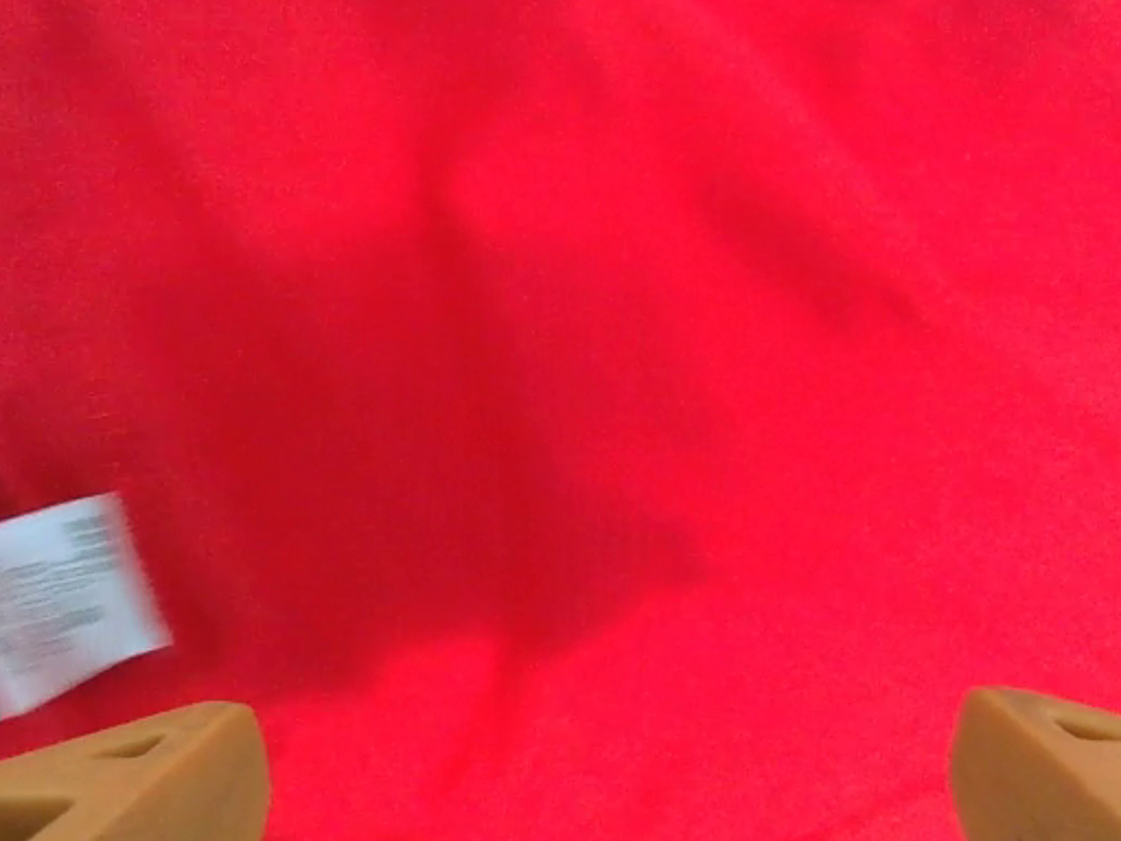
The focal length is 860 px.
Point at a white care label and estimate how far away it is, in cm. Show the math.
Location: (44, 598)
Endpoints: (13, 517), (76, 685)
Span in the image = sqrt((76 - 13)**2 + (685 - 517)**2) = 179 px
Physical span ~ 3.1 cm
Depth = focal length * physical span / span in the image = 860 * 3.1 / 179 = 14.9 cm
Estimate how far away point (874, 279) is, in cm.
17.8
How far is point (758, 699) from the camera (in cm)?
17.4
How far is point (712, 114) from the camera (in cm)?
17.1
